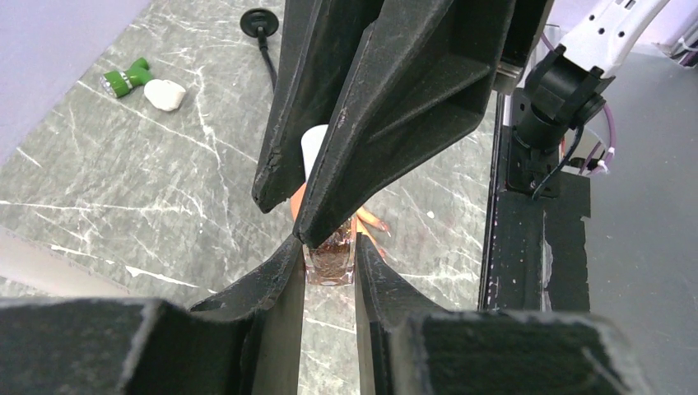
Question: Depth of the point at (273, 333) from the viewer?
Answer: 0.073 m

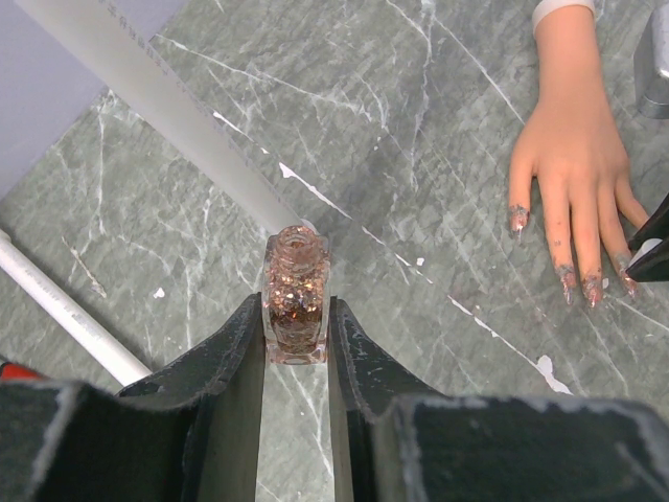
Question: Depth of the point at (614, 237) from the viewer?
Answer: 0.348 m

